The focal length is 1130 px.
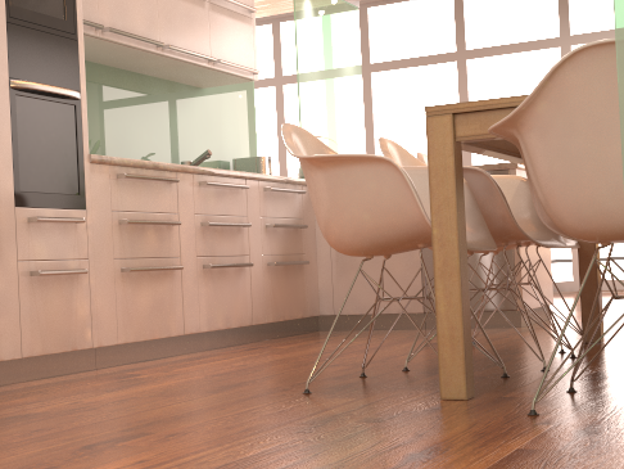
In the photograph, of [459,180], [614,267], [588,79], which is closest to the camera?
[588,79]

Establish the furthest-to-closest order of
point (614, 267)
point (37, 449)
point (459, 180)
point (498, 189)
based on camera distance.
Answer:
point (614, 267) > point (498, 189) > point (459, 180) > point (37, 449)

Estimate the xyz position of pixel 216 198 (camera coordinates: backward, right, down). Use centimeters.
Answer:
(-566, -48, -18)

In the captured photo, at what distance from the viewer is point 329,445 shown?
8.01 feet

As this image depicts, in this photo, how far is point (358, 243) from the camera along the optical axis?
346 cm

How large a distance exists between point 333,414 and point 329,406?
0.54ft

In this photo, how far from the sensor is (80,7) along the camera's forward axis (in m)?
4.67

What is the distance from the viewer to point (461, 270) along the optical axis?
10.4 feet

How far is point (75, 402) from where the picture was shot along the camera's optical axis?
3.43 m

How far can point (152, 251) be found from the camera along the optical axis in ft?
16.6

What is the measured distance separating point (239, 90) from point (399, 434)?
205 inches

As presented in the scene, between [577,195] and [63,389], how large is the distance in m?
1.93

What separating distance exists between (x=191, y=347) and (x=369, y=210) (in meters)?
2.22

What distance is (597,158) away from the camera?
8.95 ft

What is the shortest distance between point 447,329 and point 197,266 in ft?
8.08

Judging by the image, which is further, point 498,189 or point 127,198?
point 127,198

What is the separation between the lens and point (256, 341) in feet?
19.7

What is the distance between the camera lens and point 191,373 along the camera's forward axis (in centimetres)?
430

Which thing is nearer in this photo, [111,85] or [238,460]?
[238,460]

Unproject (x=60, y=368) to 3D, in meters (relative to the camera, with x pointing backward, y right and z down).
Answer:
(-4.42, -1.00, 0.53)

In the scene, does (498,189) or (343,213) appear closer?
(343,213)

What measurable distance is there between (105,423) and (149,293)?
213 cm

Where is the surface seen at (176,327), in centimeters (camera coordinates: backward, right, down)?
(-523, -63, 43)
